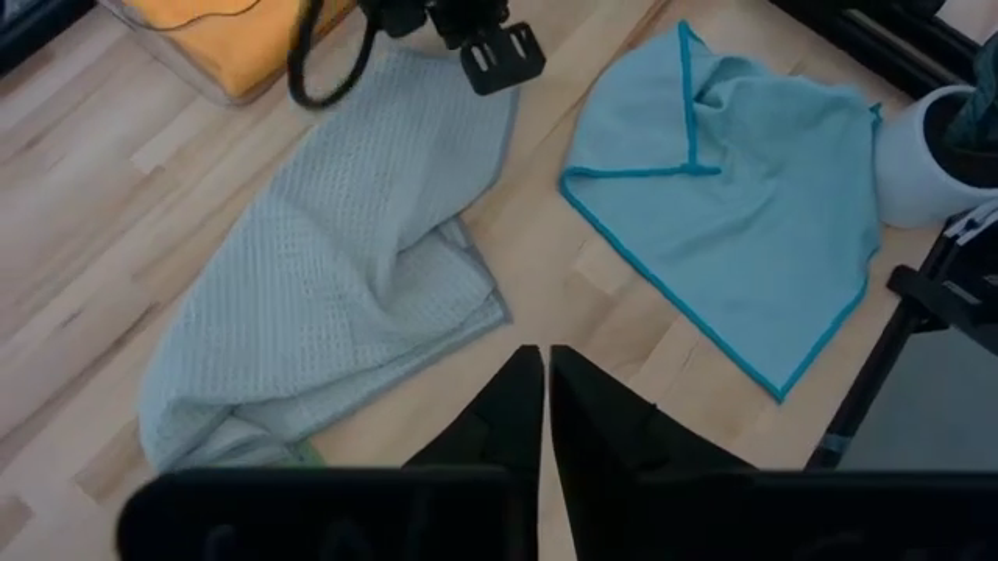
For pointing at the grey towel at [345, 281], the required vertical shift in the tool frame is down.
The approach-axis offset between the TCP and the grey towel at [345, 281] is 27.2 cm.
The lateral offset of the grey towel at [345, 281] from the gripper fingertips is 13.3 cm to the left.
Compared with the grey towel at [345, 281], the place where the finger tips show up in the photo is lower.
